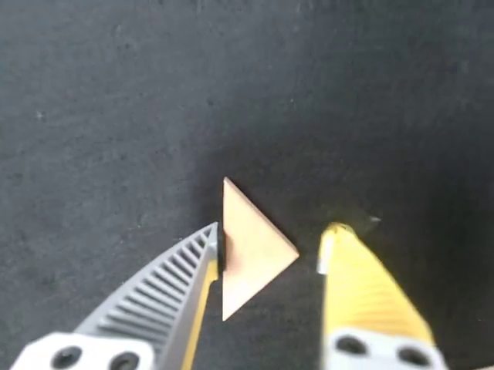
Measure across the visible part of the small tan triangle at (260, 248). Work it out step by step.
Real size ≈ 2.3 cm
Endpoints: (225, 248), (297, 249)
Size in pixels = sqrt((297 - 225)^2 + (249 - 248)^2) = 72 px
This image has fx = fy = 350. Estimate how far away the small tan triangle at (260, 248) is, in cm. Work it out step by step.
Depth = focal length * real size / size in pixels = 350 * 2.3 / 72 = 11.2 cm
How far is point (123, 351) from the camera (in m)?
0.070
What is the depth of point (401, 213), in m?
0.107
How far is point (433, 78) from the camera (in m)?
0.096
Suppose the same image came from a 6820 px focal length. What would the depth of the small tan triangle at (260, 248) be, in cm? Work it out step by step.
Depth = focal length * real size / size in pixels = 6820 * 2.3 / 72 = 217.9 cm
